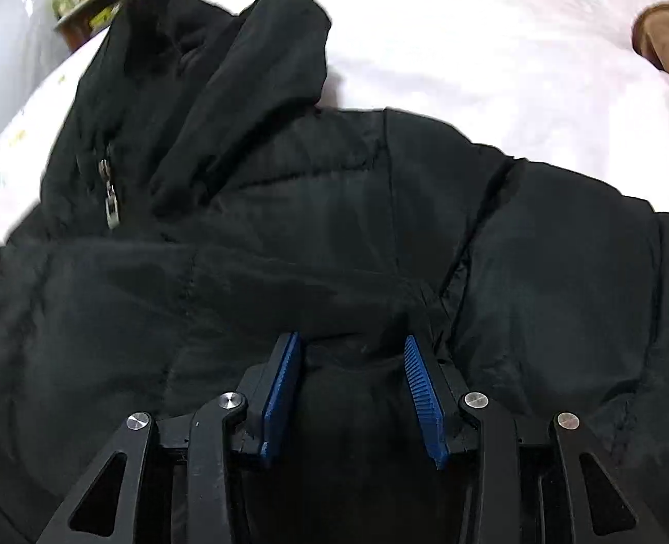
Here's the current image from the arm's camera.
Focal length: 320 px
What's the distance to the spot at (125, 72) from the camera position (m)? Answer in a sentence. The z-distance from the camera to the spot at (125, 72) is 0.180 m.
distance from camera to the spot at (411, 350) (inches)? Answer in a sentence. The estimated depth of the spot at (411, 350) from the camera is 3.6 in.
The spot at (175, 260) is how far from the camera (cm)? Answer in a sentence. The distance from the camera to the spot at (175, 260) is 11.5 cm.
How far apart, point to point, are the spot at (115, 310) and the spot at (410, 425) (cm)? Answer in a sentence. The direct distance between the spot at (115, 310) and the spot at (410, 425) works out to 12.1 cm.
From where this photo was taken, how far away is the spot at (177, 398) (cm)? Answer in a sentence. The camera is separated from the spot at (177, 398) by 9.6 cm.
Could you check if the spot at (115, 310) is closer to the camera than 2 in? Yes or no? No.
